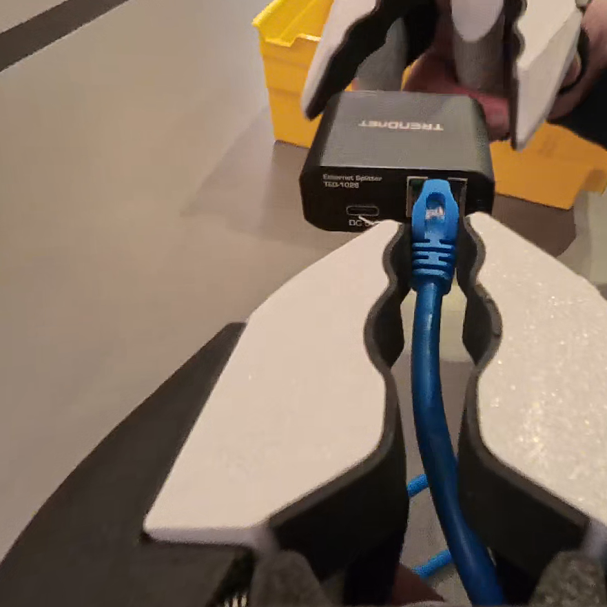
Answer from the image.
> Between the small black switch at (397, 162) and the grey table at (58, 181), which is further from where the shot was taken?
grey table
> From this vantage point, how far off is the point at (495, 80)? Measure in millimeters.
250
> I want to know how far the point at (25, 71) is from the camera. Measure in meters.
0.549
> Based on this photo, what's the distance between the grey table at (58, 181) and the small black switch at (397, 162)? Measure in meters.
0.364
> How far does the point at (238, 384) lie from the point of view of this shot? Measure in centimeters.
8.7
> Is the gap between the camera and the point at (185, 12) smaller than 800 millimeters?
Yes
